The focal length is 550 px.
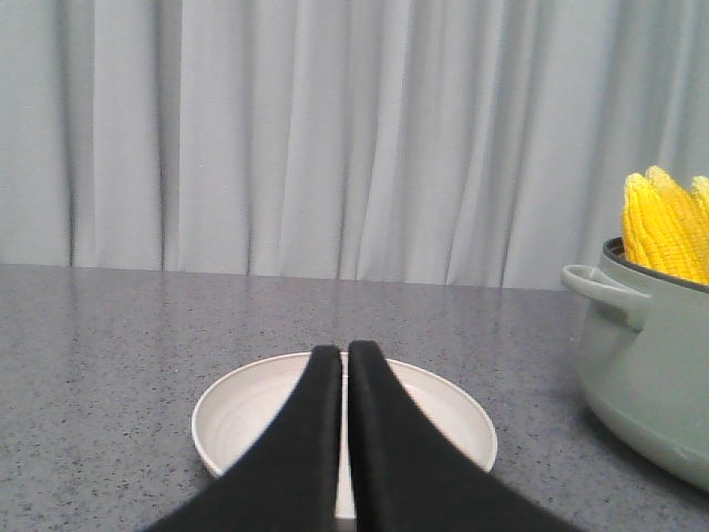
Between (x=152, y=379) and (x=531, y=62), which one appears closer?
(x=152, y=379)

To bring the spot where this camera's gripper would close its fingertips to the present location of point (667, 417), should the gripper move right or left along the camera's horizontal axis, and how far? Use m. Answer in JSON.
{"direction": "right", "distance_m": 0.197}

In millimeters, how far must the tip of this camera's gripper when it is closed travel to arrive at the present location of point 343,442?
171

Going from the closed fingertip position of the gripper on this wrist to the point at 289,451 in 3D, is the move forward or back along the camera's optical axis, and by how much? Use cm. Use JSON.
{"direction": "back", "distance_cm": 4.3}

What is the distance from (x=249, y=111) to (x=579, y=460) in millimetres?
567

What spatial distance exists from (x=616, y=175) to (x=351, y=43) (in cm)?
41.5

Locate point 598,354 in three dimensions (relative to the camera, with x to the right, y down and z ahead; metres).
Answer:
(0.181, 0.079, 0.392)

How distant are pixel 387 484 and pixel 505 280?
77.5 cm

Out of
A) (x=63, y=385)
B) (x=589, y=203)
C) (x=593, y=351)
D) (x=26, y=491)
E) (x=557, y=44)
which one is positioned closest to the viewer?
(x=26, y=491)

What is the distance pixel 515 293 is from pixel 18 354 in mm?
604

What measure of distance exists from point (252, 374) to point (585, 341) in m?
0.250

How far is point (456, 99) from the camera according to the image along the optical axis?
2.452ft

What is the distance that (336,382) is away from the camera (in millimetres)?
98

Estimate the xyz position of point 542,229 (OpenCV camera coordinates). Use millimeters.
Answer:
(283, -17, 783)

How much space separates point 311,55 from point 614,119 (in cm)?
42.5

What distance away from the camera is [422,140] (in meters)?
0.760

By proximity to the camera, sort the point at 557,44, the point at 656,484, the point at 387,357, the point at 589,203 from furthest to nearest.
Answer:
the point at 589,203, the point at 557,44, the point at 387,357, the point at 656,484

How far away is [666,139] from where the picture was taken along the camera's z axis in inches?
29.92

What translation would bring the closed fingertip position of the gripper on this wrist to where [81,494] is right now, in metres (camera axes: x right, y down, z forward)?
(-0.146, 0.112, 0.192)

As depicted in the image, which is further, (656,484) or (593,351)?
(593,351)

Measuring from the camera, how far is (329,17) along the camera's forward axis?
0.711 m

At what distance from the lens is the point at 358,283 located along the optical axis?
0.772m

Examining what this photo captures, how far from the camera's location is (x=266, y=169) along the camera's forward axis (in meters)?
0.761

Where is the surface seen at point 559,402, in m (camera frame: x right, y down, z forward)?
(0.179, 0.132, 0.457)

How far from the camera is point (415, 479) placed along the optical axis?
0.228 feet

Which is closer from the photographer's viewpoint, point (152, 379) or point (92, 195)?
point (152, 379)

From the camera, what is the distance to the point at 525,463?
0.369m
